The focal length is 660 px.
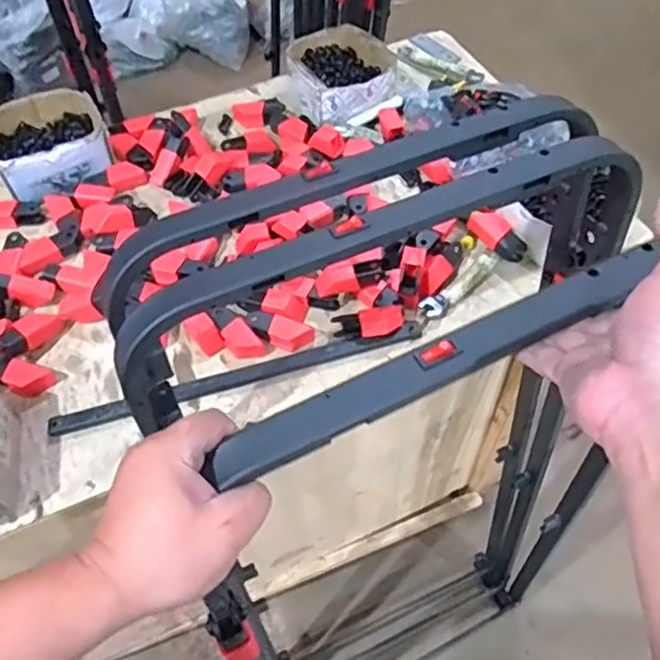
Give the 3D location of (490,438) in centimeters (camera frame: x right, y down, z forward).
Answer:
(30.3, 20.6, 124.7)

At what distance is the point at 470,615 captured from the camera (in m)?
1.34

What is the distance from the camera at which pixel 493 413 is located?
1.16 meters

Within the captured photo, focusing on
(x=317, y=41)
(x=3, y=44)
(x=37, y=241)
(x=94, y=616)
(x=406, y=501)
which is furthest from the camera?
(x=3, y=44)

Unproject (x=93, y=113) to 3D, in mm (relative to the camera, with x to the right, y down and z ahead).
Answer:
(-374, -341, 1041)

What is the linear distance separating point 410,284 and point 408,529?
0.74 meters

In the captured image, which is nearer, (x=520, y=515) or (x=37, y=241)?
(x=37, y=241)

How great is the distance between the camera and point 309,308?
2.844ft

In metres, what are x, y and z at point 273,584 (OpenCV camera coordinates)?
(-0.114, 0.510, 1.323)

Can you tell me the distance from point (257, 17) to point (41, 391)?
2259 millimetres

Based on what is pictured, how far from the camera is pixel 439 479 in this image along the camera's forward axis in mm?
1325

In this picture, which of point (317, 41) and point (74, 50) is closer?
point (74, 50)

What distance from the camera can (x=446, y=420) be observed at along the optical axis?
43.29 inches

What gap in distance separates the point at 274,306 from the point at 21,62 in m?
1.97

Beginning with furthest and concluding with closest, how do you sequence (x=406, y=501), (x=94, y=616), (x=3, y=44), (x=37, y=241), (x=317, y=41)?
(x=3, y=44) → (x=406, y=501) → (x=317, y=41) → (x=37, y=241) → (x=94, y=616)

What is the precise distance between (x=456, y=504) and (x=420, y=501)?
0.10m

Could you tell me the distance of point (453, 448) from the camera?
4.050 feet

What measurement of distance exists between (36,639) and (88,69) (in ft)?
2.95

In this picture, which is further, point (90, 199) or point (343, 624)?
point (343, 624)

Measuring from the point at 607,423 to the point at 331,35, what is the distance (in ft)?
3.25

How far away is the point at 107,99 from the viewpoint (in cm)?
108.0

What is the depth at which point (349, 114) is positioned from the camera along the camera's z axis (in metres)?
1.06

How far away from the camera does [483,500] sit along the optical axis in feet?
4.65
